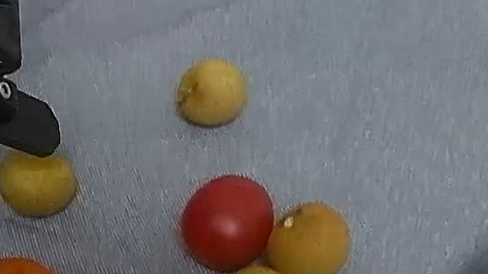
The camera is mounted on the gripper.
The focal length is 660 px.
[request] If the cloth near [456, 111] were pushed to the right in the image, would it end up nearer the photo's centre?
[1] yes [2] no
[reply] 2
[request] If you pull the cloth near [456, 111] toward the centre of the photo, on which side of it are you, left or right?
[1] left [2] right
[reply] 1
